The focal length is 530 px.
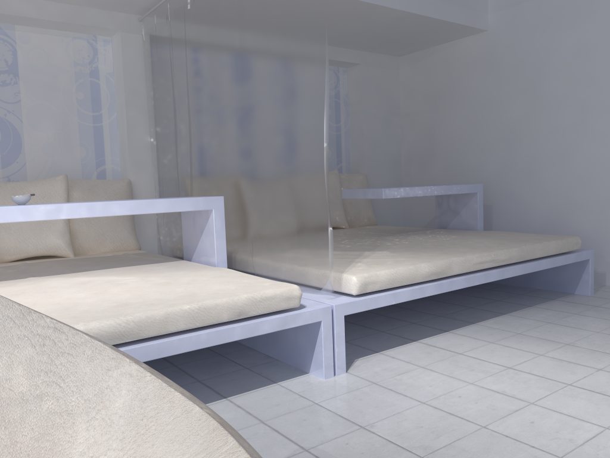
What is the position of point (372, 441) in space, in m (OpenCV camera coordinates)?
(0.21, 0.65, 1.63)

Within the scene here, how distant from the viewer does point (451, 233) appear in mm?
3845

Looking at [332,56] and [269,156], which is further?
[332,56]

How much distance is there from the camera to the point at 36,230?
10.4 ft

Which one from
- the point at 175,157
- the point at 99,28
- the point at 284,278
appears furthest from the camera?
the point at 99,28

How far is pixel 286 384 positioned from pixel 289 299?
0.36 meters

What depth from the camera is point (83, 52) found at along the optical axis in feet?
11.9

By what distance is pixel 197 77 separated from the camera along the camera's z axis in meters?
3.01

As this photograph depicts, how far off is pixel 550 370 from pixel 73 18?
3.39 metres

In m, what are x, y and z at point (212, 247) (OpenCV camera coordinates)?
(-0.48, 0.10, 2.75)

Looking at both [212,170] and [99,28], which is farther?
[99,28]

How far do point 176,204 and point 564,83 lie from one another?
300cm

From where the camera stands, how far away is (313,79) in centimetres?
216

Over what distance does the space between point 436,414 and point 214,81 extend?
78.6 inches

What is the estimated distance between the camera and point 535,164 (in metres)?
4.11

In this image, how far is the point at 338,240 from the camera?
143 inches

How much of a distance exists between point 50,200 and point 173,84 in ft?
3.40

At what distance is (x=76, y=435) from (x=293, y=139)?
5.52 ft

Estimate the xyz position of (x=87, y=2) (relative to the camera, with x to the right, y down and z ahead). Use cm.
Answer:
(-139, -144, 336)

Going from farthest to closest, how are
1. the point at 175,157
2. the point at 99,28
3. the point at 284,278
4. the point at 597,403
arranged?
the point at 99,28
the point at 175,157
the point at 284,278
the point at 597,403

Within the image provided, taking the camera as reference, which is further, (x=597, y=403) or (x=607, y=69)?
(x=607, y=69)

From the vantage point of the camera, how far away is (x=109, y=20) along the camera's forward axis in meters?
3.54

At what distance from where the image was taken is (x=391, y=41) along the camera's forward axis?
4.57 meters
